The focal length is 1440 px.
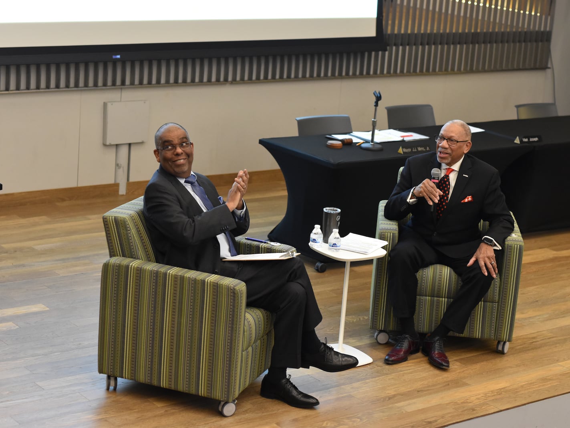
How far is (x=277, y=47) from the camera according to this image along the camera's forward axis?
13492 millimetres

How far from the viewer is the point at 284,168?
10.3 m

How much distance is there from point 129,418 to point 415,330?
83.4 inches

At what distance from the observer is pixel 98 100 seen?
12252mm

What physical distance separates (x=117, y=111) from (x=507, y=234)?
5463 millimetres

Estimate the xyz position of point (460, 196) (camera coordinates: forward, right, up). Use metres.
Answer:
(7.91, 0.97, 0.10)

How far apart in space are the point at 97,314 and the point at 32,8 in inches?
149

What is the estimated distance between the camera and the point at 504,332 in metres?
7.84

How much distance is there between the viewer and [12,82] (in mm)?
11376

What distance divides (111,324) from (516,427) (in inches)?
77.3

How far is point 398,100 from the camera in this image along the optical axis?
15.4m

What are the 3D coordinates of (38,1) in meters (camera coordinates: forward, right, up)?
(11.35, -1.94, 1.67)

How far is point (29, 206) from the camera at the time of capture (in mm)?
11903

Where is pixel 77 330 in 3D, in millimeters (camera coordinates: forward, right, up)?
(7900, -1139, -638)

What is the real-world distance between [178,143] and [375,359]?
180 centimetres

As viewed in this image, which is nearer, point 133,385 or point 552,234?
point 133,385

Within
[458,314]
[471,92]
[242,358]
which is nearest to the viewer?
[242,358]

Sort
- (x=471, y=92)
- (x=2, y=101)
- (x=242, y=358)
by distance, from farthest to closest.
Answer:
(x=471, y=92) → (x=2, y=101) → (x=242, y=358)

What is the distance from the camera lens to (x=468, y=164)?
8.04 meters

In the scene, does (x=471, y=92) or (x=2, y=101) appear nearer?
(x=2, y=101)

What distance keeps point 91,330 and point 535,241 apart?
4905 mm

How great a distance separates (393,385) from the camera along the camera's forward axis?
718 cm

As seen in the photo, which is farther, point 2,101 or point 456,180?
point 2,101
